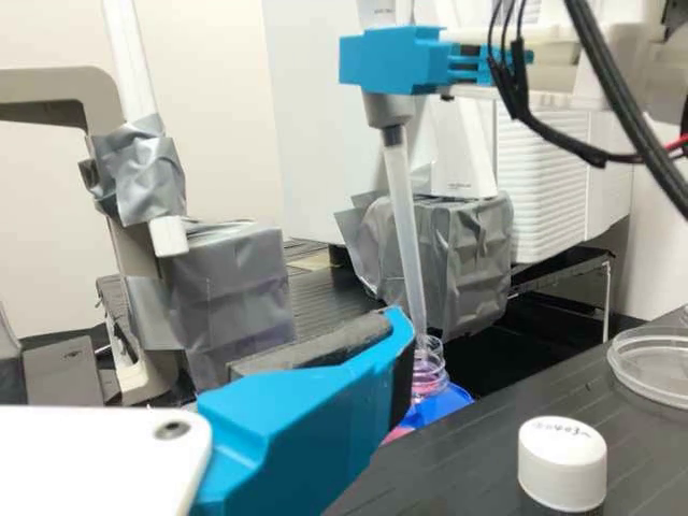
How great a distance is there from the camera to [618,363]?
0.328 meters

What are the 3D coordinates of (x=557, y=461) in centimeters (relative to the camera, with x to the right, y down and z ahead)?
(9.7, 9.3, 21.6)

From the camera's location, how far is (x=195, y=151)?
102.0 cm

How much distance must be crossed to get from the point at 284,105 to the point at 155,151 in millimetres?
392

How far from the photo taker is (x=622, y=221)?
69.8 centimetres

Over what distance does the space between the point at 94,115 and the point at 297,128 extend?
379 mm

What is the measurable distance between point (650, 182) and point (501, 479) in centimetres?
58.4

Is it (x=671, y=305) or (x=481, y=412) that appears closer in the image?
(x=481, y=412)

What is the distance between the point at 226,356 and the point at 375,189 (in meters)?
0.296

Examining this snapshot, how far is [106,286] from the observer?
714mm

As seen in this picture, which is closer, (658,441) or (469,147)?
(658,441)

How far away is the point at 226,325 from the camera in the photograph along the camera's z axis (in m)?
0.345

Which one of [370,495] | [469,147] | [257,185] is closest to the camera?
[370,495]

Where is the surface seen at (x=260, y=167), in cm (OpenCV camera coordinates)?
(-19.3, -21.2, 109.0)

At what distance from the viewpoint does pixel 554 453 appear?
0.220 m

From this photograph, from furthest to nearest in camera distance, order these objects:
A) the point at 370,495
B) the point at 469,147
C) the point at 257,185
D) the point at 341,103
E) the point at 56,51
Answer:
1. the point at 257,185
2. the point at 56,51
3. the point at 341,103
4. the point at 469,147
5. the point at 370,495

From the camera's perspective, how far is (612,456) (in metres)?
0.251

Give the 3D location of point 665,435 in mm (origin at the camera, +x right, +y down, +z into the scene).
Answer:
(179, 99, 263)

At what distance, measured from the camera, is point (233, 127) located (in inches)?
41.30

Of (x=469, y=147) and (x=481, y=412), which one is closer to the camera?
(x=481, y=412)

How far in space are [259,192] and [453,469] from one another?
36.30 inches

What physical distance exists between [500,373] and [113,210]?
544 millimetres

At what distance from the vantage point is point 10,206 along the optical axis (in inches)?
35.19
